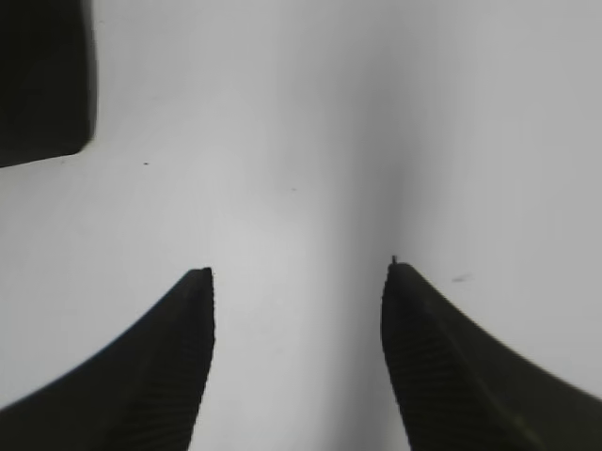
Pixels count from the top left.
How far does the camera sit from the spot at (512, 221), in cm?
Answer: Around 36.6 cm.
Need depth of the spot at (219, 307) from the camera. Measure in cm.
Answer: Around 41.1 cm.
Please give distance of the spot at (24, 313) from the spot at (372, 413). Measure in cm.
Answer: Around 33.4 cm.
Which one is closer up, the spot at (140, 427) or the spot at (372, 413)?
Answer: The spot at (140, 427).
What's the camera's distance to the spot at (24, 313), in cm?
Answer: Around 43.3 cm.
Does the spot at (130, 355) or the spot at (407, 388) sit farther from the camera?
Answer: The spot at (407, 388).
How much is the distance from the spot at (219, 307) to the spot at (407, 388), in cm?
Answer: Around 32.8 cm.
